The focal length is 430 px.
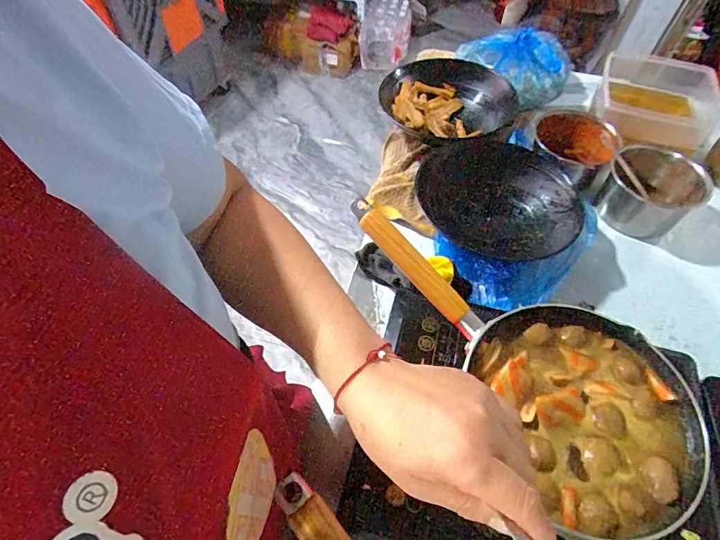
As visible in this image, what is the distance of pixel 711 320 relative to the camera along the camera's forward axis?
564 millimetres

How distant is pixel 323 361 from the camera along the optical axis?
0.270 metres

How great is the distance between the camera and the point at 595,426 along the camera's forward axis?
373 millimetres

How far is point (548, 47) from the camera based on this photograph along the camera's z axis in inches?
32.78

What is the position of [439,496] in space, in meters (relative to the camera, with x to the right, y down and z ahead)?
(0.044, 0.125, 0.236)

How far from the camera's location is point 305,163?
2.090 meters

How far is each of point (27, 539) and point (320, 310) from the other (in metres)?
0.176

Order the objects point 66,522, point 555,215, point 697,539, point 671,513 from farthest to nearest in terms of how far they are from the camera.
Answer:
point 555,215, point 697,539, point 671,513, point 66,522

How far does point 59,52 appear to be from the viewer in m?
0.179

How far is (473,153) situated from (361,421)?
56.0 centimetres

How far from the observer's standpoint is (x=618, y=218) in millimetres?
674

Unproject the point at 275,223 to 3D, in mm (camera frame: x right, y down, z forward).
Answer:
(-65, -36, 330)

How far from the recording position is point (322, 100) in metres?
2.558

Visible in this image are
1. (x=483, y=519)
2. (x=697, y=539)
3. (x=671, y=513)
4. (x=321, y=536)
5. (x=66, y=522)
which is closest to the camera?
(x=66, y=522)

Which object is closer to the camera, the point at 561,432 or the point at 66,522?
the point at 66,522

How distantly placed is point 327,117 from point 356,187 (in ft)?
2.164

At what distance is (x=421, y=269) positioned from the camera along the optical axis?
42.3 centimetres

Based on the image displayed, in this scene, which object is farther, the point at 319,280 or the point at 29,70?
the point at 319,280

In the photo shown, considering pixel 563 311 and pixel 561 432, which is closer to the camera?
pixel 561 432

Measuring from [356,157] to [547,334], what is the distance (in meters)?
1.906

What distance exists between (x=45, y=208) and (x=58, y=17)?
0.084 m

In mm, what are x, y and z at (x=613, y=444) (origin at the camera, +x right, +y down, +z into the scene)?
(217, 149, 366)

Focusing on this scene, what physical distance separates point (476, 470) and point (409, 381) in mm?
60
